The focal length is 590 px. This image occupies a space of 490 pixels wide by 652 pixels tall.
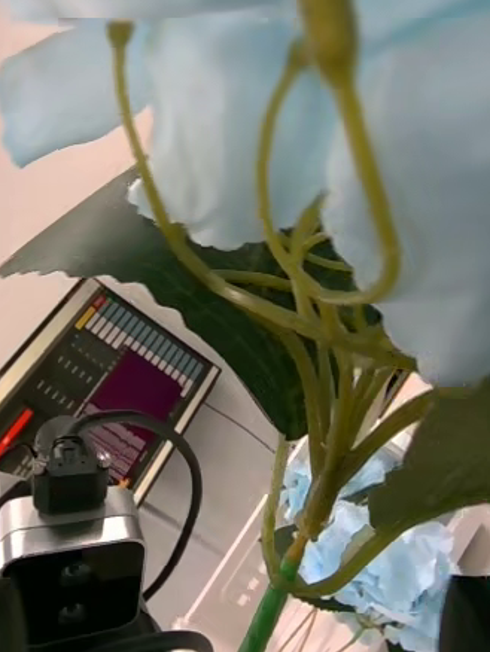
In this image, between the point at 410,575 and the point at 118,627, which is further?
the point at 410,575

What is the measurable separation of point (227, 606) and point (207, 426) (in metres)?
1.542

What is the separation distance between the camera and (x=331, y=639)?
0.659m

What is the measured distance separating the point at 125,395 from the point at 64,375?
0.729ft

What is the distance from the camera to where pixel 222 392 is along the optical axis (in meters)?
2.326

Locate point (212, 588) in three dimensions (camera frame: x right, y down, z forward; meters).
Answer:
(-0.043, 0.342, 0.771)

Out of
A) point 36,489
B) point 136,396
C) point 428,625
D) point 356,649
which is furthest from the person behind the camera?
point 136,396

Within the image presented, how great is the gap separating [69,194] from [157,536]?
4.405ft

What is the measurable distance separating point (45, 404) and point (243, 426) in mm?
786

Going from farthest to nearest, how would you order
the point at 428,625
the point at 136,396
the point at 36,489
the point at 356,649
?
the point at 136,396
the point at 356,649
the point at 428,625
the point at 36,489

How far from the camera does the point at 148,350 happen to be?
85.25 inches

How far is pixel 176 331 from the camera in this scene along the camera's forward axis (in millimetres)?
2292

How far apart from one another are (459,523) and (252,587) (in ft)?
1.107

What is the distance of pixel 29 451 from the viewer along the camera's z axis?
6.066 ft

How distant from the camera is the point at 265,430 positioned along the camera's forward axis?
235.3cm

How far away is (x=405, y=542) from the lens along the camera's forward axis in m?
0.495

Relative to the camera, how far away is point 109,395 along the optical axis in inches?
80.16

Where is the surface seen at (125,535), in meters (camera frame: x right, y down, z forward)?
(-0.035, 0.062, 0.174)

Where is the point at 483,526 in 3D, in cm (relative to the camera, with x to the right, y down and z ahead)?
(22.8, 19.2, 57.6)

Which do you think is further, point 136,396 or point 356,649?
point 136,396

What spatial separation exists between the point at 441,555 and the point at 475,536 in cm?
9.9

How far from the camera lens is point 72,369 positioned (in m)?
2.013

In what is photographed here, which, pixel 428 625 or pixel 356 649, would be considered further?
pixel 356 649
